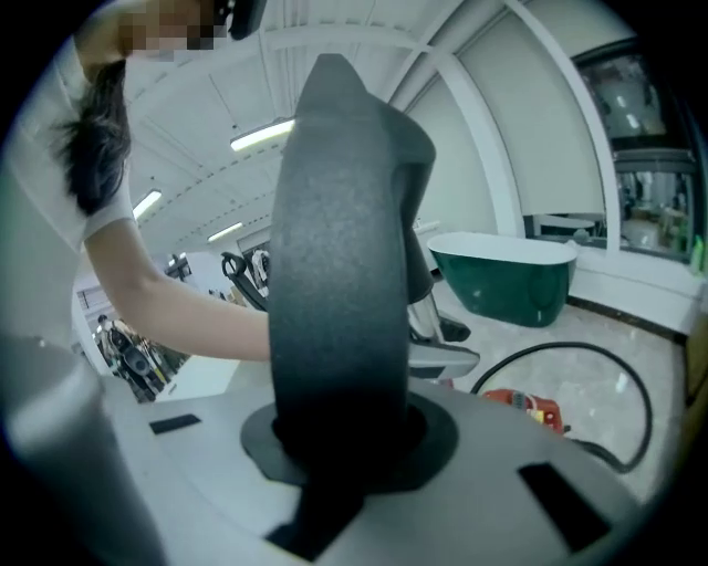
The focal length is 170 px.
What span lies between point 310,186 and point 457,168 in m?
2.269

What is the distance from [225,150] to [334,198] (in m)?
3.112

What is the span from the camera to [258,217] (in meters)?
4.849

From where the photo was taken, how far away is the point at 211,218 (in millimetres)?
3341

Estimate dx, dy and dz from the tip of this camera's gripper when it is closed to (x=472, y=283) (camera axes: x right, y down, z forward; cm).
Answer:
(91.2, -6.2, 103.1)

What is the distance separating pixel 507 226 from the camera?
1.184m

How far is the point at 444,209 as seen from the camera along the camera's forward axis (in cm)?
199.2

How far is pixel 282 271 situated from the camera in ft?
0.213

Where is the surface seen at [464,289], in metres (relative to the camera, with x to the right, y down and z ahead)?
(0.897, 0.036, 1.242)

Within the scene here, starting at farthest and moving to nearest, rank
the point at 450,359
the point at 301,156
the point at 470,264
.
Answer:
the point at 470,264
the point at 450,359
the point at 301,156

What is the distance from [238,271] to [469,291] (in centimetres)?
164.0

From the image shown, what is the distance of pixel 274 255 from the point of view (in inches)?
2.55

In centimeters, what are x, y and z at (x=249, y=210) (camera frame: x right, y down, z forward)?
(-304.0, -212.9, 409.2)

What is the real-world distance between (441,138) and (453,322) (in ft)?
7.831

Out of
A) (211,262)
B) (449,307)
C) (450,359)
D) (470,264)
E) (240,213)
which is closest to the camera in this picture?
(450,359)

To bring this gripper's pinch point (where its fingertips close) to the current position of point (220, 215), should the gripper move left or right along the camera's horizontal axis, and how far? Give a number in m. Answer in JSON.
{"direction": "left", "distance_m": 3.486}

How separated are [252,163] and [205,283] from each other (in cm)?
512.4

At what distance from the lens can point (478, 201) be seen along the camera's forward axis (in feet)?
4.806

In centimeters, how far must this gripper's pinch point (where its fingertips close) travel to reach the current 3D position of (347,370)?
5.4

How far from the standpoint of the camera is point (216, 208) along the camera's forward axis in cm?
306.0

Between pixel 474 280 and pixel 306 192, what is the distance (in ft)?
4.580

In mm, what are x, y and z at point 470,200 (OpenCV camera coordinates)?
(1298, -950, 1550)

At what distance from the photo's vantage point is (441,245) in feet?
4.973

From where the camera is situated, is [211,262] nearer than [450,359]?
No

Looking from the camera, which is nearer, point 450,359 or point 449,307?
point 450,359

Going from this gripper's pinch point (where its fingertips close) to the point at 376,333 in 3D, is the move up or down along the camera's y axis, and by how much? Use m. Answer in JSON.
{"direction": "up", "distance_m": 0.036}

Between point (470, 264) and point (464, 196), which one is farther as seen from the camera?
point (464, 196)
